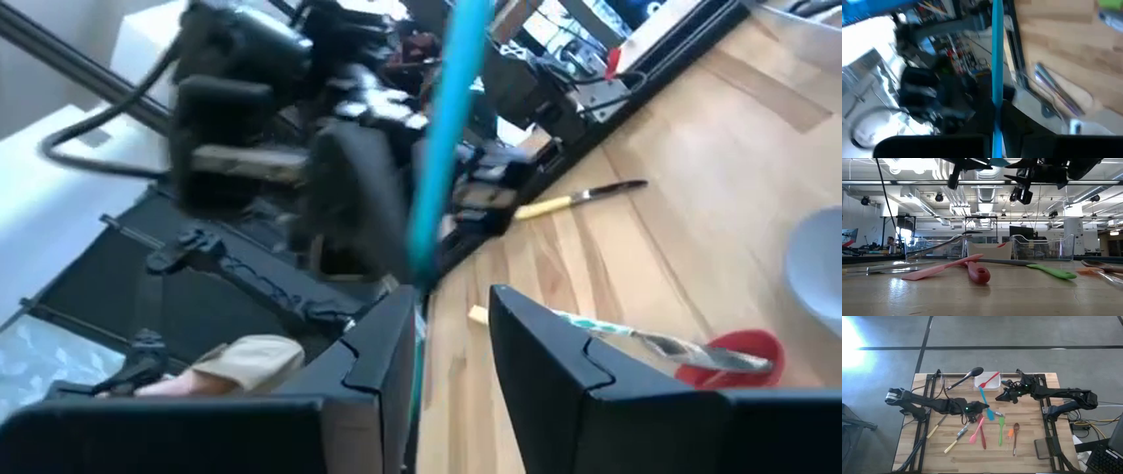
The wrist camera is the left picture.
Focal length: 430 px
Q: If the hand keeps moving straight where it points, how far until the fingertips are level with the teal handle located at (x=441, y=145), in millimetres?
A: That'd be 61 mm.
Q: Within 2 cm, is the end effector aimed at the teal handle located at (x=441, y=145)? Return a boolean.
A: False
